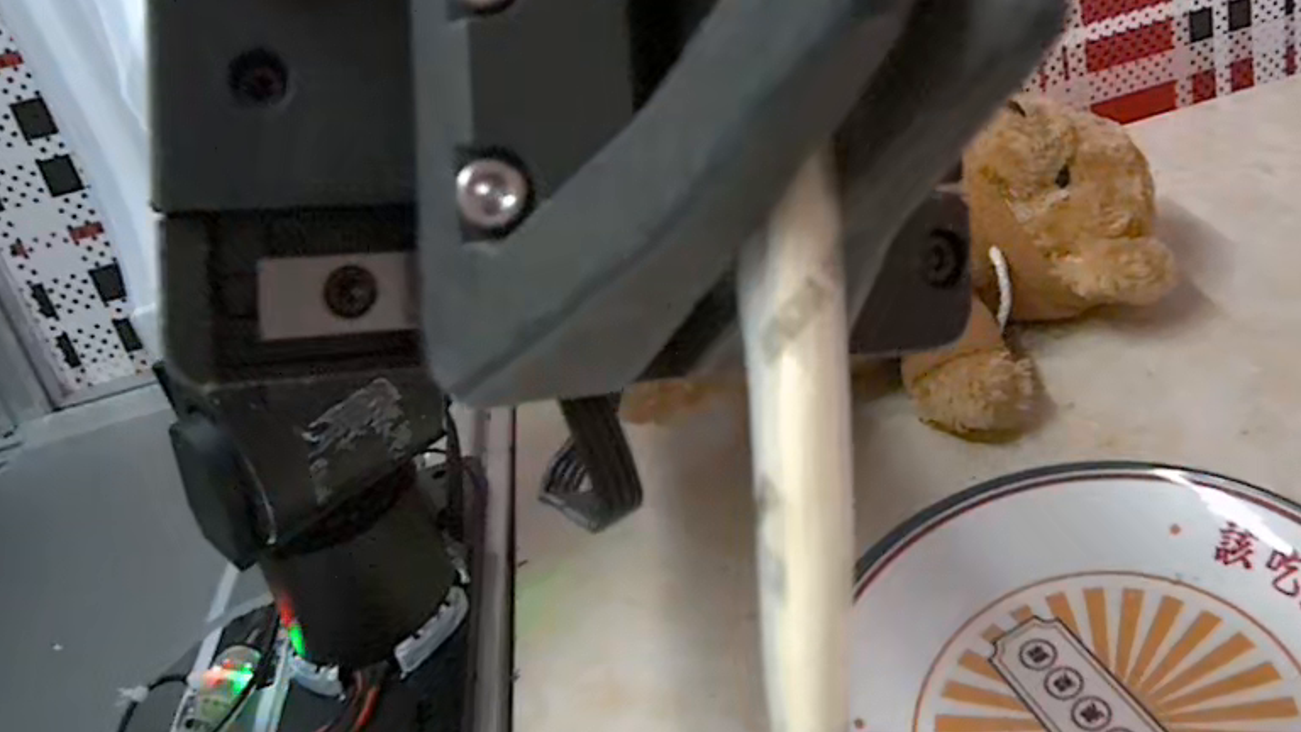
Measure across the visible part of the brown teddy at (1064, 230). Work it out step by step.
True span ≈ 15.6 cm
Endpoints: (1002, 435), (1100, 116)
Apparent span = √((1100 − 1002)² + (435 − 116)²) = 334 px
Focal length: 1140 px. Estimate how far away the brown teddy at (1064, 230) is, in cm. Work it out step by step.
Distance = focal length × true span ÷ apparent span = 1140 × 15.6 ÷ 334 = 53.2 cm
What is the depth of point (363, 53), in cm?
14.0
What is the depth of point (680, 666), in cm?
42.3
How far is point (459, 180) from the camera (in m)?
0.114
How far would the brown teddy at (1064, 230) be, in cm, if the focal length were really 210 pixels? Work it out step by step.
Distance = focal length × true span ÷ apparent span = 210 × 15.6 ÷ 334 = 9.8 cm
